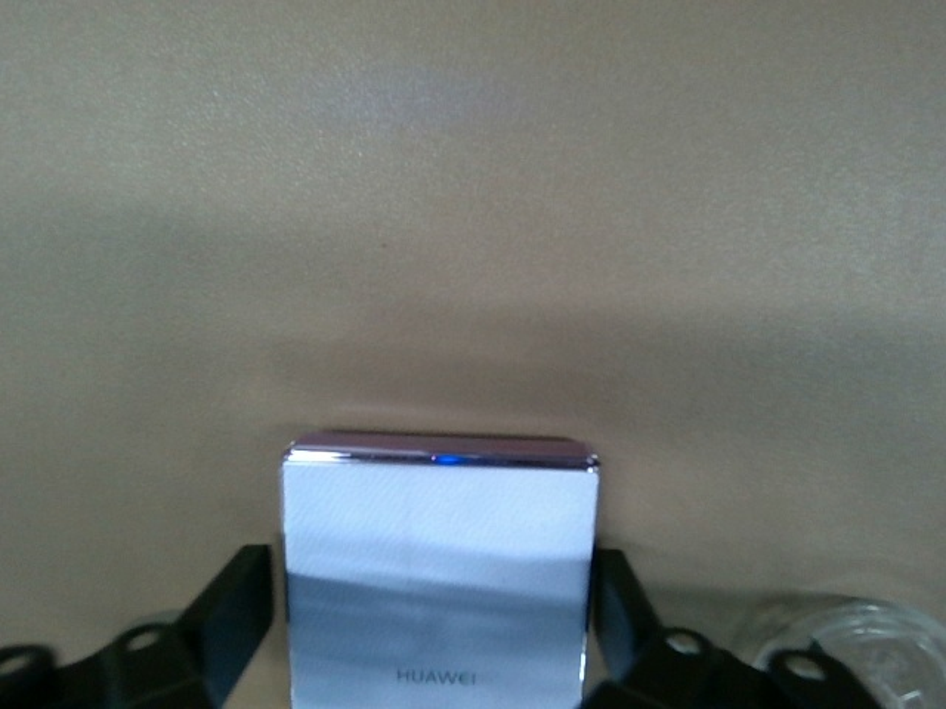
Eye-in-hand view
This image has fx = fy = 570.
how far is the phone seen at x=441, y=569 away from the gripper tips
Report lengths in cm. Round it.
3 cm
